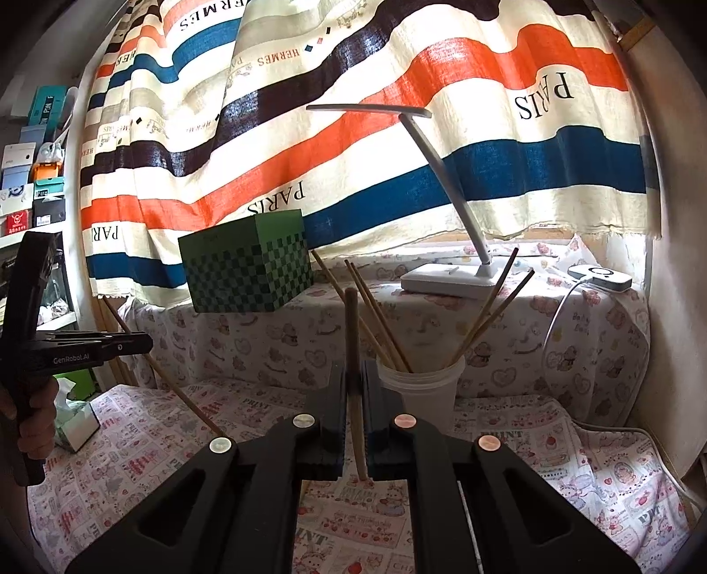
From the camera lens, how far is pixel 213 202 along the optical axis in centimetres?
41.7

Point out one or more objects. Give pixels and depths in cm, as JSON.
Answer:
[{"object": "white cup", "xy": [418, 389], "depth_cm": 23.9}]

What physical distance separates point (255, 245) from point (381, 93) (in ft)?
0.961

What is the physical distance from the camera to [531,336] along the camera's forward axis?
0.910 feet

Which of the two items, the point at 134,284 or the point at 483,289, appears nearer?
the point at 483,289

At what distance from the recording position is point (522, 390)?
0.306 meters

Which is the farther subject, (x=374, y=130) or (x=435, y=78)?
(x=374, y=130)

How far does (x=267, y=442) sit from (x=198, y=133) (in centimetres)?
59.0

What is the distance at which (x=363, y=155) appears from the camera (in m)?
0.381

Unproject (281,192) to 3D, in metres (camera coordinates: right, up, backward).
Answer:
(-0.135, 0.198, -0.471)

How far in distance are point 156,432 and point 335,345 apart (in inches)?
12.57

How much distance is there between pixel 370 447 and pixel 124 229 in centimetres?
65.2

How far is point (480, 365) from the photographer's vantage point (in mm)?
315

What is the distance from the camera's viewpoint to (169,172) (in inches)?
15.80

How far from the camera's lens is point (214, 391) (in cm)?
41.8

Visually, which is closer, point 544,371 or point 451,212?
point 544,371

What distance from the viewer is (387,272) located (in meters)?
0.427

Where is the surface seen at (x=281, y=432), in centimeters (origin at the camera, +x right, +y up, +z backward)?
(-2.2, -4.1, -7.4)
